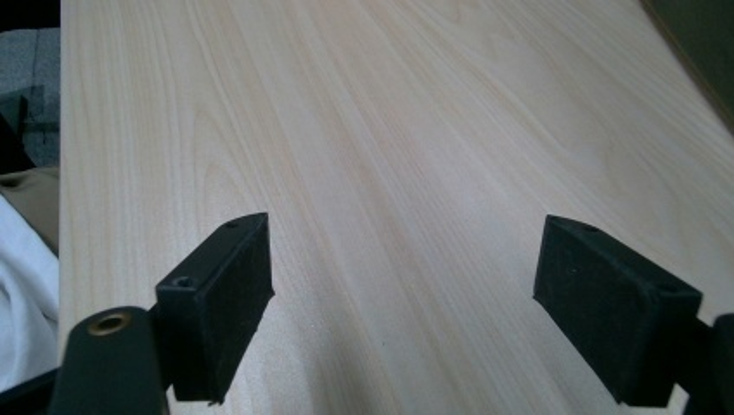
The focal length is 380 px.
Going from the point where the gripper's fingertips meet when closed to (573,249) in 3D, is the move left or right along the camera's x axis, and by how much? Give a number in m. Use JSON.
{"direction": "right", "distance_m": 0.036}

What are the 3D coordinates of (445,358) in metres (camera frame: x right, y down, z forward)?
(0.028, 0.054, 0.132)

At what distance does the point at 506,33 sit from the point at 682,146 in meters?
0.115

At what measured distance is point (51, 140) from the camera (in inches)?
42.09

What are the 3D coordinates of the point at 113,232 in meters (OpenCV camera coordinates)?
(-0.109, 0.011, 0.161)

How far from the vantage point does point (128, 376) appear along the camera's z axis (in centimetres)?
5.0

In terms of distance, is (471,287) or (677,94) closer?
(471,287)

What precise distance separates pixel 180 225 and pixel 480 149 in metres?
0.142

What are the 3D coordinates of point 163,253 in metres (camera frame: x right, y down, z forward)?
(-0.084, 0.019, 0.155)

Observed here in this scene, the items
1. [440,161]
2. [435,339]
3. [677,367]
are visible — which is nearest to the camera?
[677,367]

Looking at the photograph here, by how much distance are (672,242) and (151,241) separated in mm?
218

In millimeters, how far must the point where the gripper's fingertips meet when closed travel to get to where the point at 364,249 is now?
46

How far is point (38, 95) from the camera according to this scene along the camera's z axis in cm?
116.6

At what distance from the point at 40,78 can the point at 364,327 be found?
1567 mm

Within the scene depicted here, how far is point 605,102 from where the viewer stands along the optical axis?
20.0 cm

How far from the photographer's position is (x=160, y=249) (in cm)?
15.6

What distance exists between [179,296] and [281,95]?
0.162m

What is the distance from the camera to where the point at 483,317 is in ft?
0.460

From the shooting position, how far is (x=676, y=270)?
149mm

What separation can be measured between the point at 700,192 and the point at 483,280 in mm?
113

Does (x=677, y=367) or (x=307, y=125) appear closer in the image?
(x=677, y=367)

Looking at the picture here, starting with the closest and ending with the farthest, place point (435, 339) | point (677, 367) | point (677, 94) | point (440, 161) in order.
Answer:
point (677, 367) < point (435, 339) < point (440, 161) < point (677, 94)

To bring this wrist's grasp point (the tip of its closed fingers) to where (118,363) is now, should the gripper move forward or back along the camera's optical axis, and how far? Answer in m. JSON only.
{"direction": "back", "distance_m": 0.060}

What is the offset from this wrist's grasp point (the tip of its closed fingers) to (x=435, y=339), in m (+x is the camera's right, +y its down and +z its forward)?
(0.016, 0.041, 0.024)

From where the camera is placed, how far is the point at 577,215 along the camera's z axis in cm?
16.3

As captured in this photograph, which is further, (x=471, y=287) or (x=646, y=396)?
(x=471, y=287)

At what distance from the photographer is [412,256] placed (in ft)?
0.504
